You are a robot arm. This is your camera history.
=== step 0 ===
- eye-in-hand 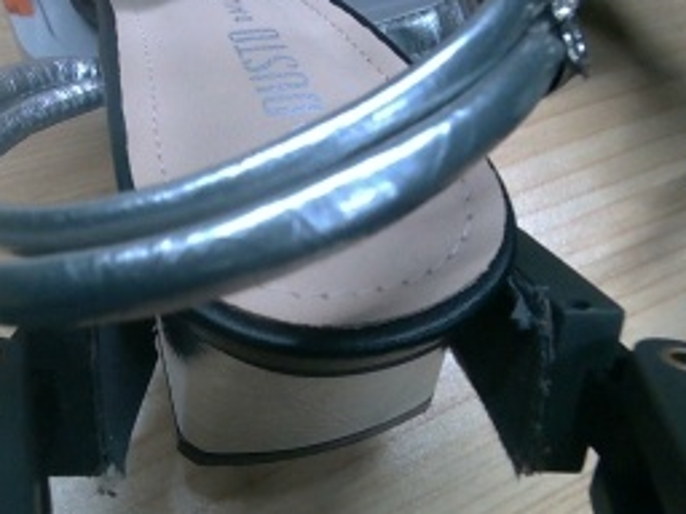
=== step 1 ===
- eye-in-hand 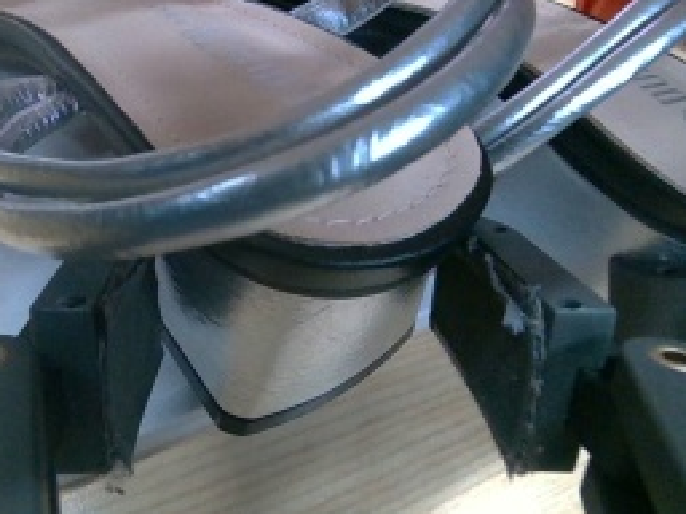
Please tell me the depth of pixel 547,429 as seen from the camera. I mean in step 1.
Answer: Roughly 7.3 cm.
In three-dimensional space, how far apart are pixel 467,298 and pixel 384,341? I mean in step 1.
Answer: Roughly 1.4 cm.
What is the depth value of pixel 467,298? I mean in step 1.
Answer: Roughly 9.0 cm.
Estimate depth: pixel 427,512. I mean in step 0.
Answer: Roughly 12.4 cm.
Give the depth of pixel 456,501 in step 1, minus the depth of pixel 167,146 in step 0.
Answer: 6.9 cm.
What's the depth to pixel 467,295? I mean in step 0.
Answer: Roughly 7.2 cm.
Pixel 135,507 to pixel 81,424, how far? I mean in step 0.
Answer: Roughly 5.0 cm.
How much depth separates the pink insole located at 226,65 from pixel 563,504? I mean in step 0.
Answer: Roughly 5.0 cm.
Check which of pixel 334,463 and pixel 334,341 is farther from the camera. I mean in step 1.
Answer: Pixel 334,463.
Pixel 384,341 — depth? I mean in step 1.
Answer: Roughly 9.4 cm.
